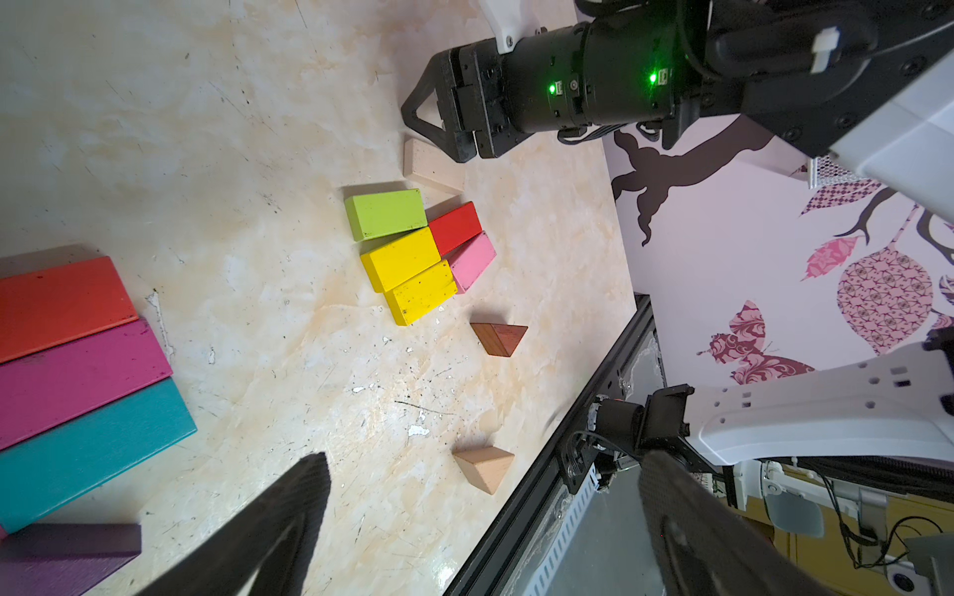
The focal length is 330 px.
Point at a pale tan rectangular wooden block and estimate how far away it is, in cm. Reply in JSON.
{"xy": [432, 170], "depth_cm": 29.4}
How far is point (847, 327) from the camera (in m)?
0.532
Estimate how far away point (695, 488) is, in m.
0.078
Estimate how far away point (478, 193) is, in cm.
34.7
